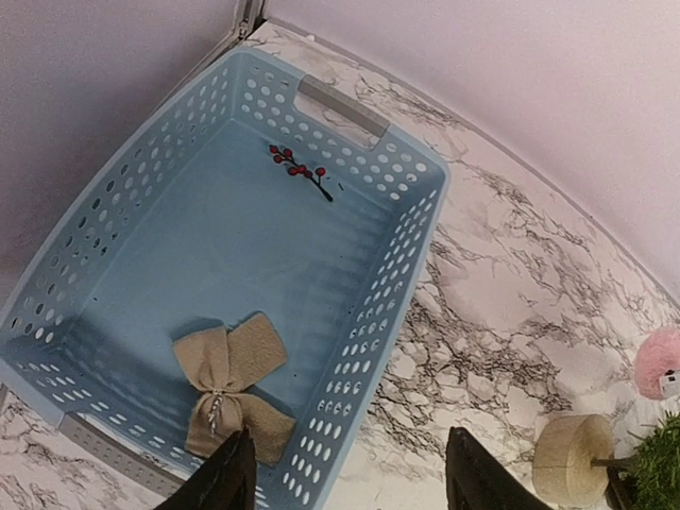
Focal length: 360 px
**Is the tan wooden stump closer to the image's right edge than to its left edge?**
yes

**The light blue basket at [192, 234] gets reached by a sideways scan starting at the image centre if the scan goes which way, left or right?**
left

